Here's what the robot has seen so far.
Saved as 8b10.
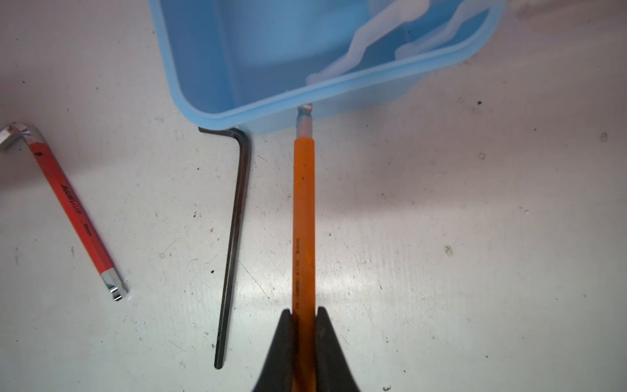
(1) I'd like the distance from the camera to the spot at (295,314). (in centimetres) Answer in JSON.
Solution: {"value_cm": 8.3}
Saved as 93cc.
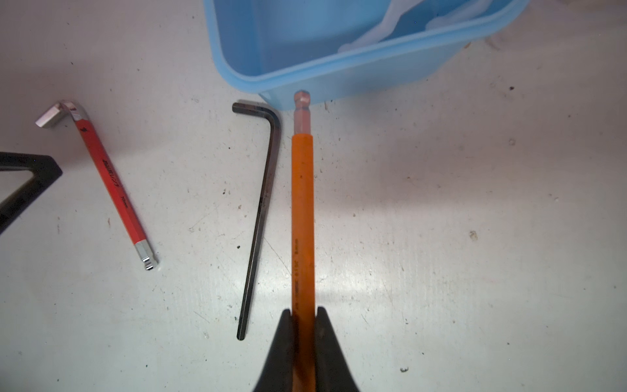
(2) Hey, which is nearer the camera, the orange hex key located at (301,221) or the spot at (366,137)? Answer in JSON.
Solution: {"value": "orange hex key located at (301,221)"}
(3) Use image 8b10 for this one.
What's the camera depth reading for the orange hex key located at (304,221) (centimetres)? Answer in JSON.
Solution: {"value_cm": 8.6}
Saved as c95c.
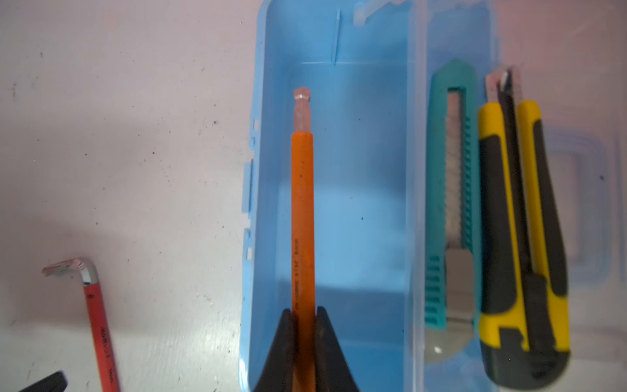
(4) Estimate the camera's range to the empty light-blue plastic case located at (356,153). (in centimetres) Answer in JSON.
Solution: {"value_cm": 21.0}
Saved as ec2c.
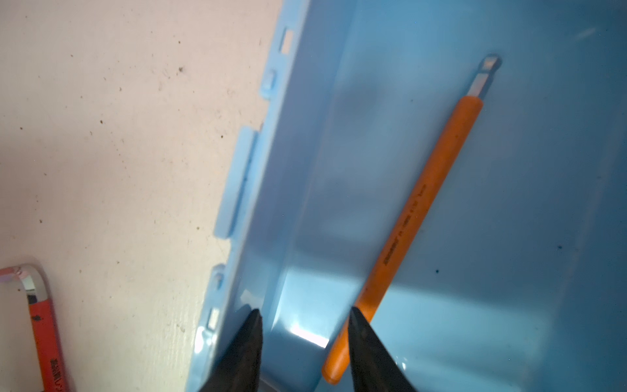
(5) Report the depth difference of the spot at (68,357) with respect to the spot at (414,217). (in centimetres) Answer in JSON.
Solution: {"value_cm": 5.7}
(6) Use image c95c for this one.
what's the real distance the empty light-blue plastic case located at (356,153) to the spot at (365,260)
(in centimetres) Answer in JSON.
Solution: {"value_cm": 9.5}
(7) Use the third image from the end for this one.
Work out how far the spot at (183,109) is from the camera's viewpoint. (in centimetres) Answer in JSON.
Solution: {"value_cm": 20.4}
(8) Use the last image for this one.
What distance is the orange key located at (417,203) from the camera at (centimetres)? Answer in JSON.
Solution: {"value_cm": 11.5}
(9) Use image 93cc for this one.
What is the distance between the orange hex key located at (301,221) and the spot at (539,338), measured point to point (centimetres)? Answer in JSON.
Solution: {"value_cm": 22.4}
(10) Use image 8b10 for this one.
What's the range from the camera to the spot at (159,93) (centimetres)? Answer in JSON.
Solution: {"value_cm": 18.8}
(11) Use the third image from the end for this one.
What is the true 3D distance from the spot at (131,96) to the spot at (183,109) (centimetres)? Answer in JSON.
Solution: {"value_cm": 5.7}
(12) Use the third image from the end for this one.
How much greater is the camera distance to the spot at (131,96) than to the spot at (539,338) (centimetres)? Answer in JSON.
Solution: {"value_cm": 4.3}
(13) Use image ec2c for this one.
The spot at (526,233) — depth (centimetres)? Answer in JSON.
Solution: {"value_cm": 11.1}
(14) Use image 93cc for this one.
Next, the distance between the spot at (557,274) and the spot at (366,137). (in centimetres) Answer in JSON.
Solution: {"value_cm": 17.2}
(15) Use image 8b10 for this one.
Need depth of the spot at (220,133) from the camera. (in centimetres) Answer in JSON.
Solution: {"value_cm": 18.0}
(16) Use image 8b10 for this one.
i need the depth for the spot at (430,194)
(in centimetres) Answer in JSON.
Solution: {"value_cm": 16.8}
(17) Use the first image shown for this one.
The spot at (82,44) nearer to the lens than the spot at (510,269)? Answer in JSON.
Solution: {"value": false}
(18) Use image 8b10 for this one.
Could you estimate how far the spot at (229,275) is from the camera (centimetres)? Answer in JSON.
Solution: {"value_cm": 18.7}
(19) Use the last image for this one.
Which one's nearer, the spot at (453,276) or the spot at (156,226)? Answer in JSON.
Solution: {"value": "spot at (453,276)"}
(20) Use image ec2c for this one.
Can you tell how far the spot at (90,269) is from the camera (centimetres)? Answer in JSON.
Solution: {"value_cm": 16.5}
